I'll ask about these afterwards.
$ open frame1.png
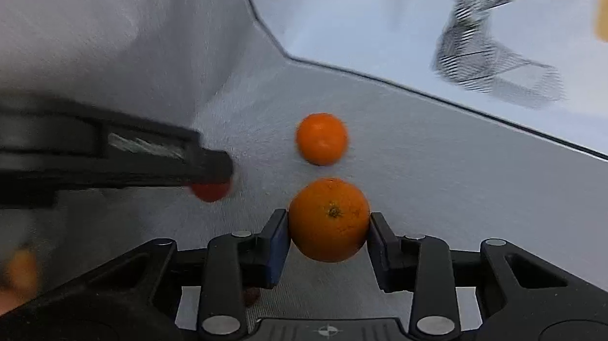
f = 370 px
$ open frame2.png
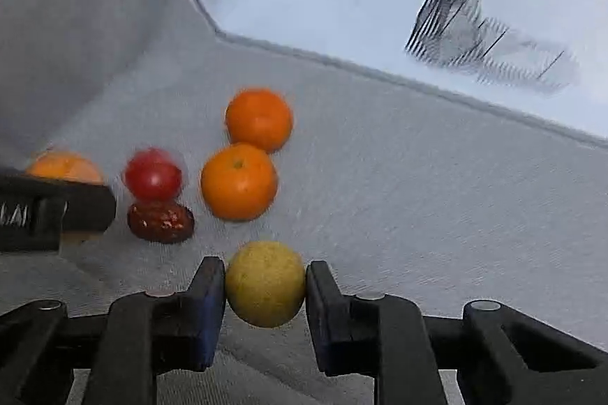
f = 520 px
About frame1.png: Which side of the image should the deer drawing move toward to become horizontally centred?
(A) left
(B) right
(A) left
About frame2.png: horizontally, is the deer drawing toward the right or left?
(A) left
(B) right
(B) right
